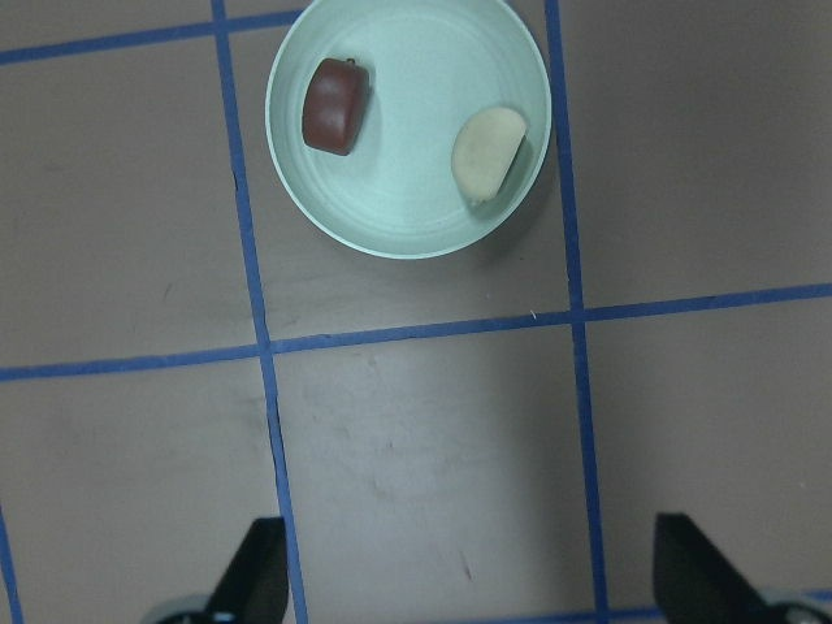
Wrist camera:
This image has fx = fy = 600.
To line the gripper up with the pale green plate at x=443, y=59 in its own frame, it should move 5 millimetres right and 212 millimetres up.
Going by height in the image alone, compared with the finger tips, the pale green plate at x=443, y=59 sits higher.
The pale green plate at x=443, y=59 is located 365 millimetres from the end effector's fingertips.
